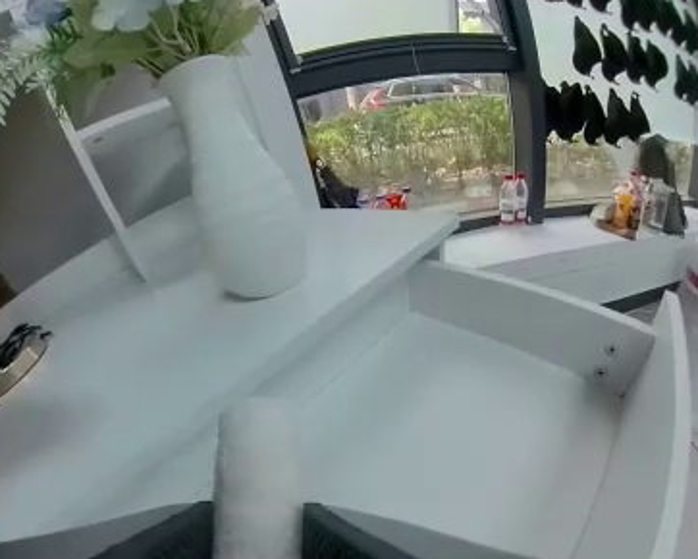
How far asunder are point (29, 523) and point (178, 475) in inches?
5.05

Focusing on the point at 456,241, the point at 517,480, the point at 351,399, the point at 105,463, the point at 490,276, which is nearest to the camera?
the point at 105,463

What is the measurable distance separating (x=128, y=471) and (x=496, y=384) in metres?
0.34

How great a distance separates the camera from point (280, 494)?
8.4 cm

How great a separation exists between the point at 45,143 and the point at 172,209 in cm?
44.7

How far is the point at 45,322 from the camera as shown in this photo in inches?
15.45

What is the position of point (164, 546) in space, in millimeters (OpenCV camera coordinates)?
(-46, 72, 46)

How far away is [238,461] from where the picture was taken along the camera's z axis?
3.44 inches

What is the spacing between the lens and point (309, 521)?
0.260 feet

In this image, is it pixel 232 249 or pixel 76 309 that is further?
pixel 76 309

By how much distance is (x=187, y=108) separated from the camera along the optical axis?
0.20 m

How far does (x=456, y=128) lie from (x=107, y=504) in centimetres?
156.8

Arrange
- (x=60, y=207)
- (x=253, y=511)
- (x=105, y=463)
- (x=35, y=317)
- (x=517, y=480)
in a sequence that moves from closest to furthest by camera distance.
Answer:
1. (x=253, y=511)
2. (x=105, y=463)
3. (x=517, y=480)
4. (x=35, y=317)
5. (x=60, y=207)

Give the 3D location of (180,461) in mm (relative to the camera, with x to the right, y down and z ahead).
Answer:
(-136, 149, 180)

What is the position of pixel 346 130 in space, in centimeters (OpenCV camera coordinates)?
(1.1, -60.2, 119.8)

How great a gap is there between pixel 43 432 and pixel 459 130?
1.60m

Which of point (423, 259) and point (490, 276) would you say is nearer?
point (490, 276)

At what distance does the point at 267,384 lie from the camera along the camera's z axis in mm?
249

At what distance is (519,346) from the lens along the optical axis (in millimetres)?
340

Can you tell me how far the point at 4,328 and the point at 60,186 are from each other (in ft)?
1.49

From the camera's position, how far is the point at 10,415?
0.16m

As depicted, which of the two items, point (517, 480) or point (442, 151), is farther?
point (442, 151)

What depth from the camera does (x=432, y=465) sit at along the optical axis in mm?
222
